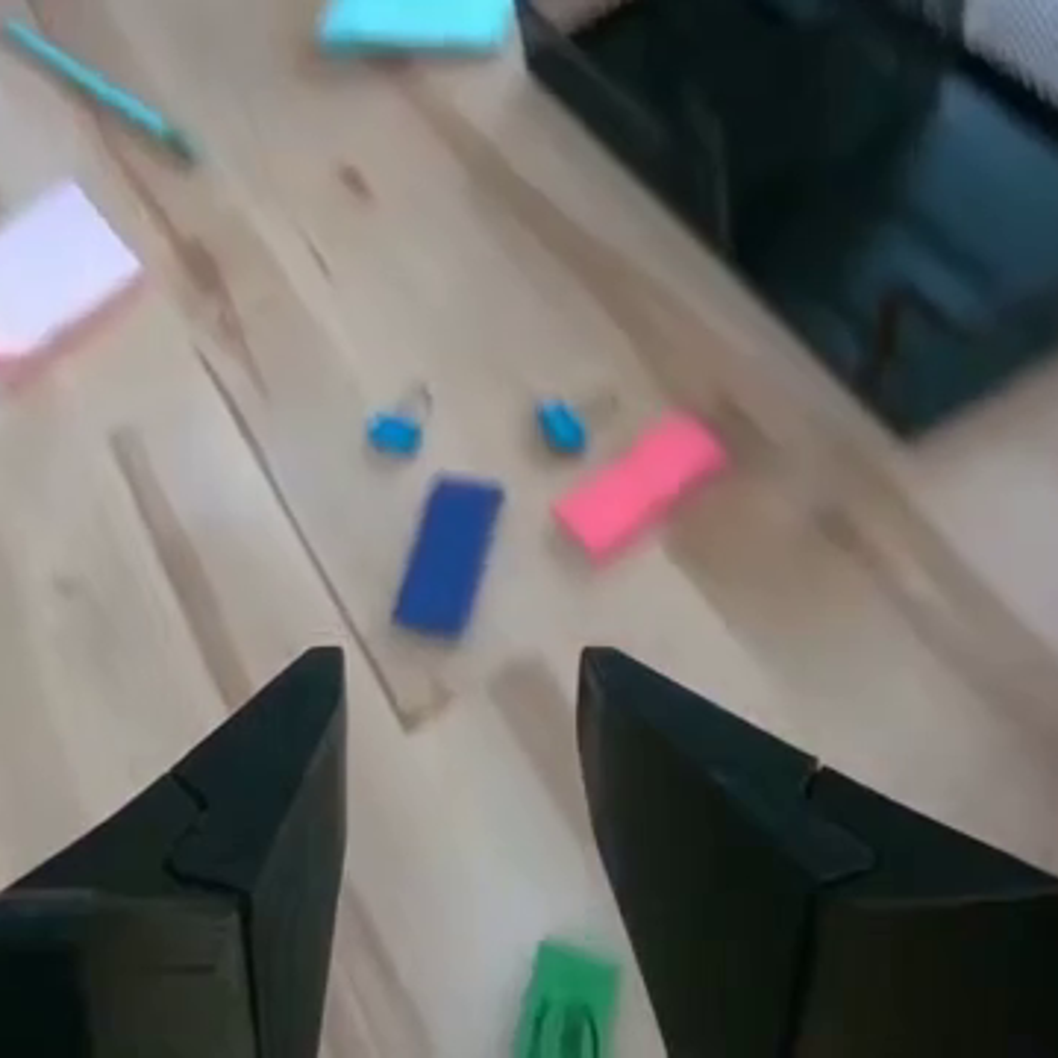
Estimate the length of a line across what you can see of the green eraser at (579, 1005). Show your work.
Physical size ~ 2.0 cm
Edge pixels: (527, 997), (614, 1011)
Apparent size = sqrt((614 - 527)**2 + (1011 - 997)**2) = 88 px
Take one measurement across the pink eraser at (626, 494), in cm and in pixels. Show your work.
Physical size ~ 4.9 cm
Edge pixels: (573, 536), (707, 431)
Apparent size = sqrt((707 - 573)**2 + (536 - 431)**2) = 170 px
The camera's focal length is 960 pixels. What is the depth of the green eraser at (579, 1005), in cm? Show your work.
Depth = focal length * physical size / apparent size = 960 * 2.0 / 88 = 21.8 cm
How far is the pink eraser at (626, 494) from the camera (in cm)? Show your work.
Depth = focal length * physical size / apparent size = 960 * 4.9 / 170 = 27.7 cm
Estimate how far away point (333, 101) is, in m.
0.385
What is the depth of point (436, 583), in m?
0.271
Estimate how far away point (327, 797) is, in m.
0.083
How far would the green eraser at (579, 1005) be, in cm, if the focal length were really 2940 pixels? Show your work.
Depth = focal length * physical size / apparent size = 2940 * 2.0 / 88 = 66.8 cm
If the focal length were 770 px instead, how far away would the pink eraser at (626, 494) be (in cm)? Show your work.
Depth = focal length * physical size / apparent size = 770 * 4.9 / 170 = 22.2 cm
